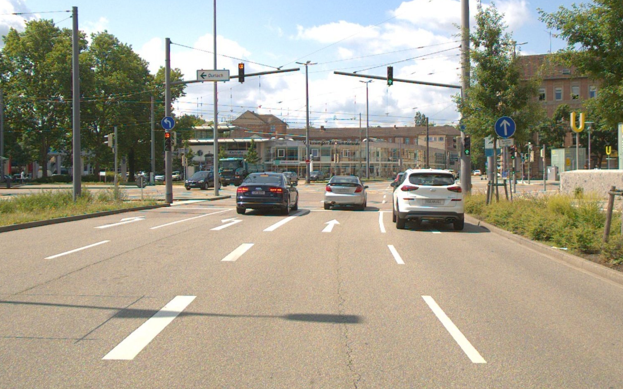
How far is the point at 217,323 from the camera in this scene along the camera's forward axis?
6898 millimetres

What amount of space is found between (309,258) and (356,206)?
15542 mm

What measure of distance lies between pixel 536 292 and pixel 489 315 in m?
1.69

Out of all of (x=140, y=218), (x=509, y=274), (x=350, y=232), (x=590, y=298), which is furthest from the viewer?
(x=140, y=218)

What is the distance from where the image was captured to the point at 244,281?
31.2 feet

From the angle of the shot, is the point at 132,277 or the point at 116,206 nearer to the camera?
the point at 132,277

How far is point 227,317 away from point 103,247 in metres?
6.81

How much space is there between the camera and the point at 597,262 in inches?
430

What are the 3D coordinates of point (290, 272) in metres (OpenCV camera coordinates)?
(-0.32, 1.15, 10.34)

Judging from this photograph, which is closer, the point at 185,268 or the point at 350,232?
the point at 185,268

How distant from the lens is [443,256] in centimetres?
1258

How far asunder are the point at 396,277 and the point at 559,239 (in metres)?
5.09

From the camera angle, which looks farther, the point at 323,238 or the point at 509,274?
the point at 323,238

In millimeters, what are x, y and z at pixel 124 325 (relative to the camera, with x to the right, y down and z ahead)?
(-1850, 1241, 6694)

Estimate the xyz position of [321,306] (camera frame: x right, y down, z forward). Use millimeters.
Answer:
(112, 1244, 7800)

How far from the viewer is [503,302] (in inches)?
319

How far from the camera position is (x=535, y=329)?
266 inches

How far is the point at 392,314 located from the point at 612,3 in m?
6.99

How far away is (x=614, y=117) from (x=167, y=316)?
8.43 meters

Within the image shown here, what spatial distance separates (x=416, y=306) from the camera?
26.0 ft

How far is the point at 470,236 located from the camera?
16541 millimetres

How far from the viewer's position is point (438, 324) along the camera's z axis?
23.1 ft

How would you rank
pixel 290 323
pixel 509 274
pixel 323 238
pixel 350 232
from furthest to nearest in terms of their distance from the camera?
pixel 350 232
pixel 323 238
pixel 509 274
pixel 290 323
